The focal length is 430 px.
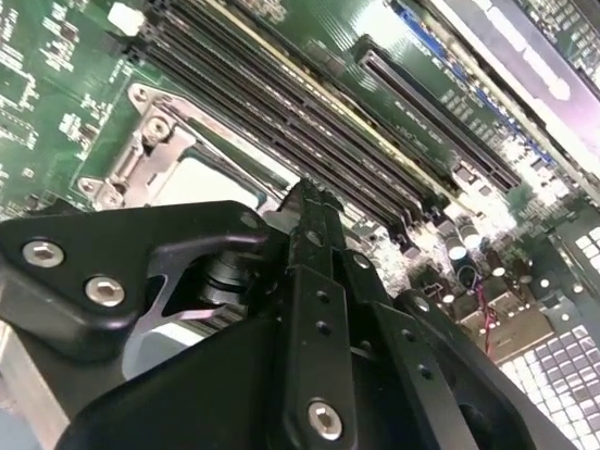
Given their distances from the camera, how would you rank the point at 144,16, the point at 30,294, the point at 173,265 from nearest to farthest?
1. the point at 30,294
2. the point at 173,265
3. the point at 144,16

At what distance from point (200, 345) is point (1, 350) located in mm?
33

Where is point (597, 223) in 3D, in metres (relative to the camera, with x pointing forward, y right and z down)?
(0.198, 0.133, -0.001)

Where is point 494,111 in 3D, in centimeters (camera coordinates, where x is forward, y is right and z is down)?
(17.7, 7.8, -4.6)

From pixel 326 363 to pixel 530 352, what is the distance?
7.07 inches

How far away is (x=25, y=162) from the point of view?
19.0 cm

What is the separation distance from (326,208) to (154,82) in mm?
87

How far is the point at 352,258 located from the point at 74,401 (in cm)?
8.0

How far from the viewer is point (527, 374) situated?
20.8 cm

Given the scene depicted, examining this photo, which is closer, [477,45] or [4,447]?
[477,45]

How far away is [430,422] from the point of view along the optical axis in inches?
2.74

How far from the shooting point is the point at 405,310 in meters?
0.11

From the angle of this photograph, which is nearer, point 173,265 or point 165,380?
point 165,380

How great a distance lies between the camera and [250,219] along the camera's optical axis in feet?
0.36

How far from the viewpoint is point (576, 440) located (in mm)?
179

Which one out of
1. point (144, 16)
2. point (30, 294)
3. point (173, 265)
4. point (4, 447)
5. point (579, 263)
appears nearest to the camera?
point (30, 294)

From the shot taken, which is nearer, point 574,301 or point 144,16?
point 144,16

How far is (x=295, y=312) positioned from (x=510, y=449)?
4.9 centimetres

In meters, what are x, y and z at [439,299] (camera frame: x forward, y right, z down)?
(0.230, 0.073, 0.039)

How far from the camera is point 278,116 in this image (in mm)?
175

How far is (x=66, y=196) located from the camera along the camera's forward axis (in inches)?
7.94

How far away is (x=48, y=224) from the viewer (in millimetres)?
75

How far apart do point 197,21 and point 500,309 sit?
0.20 meters
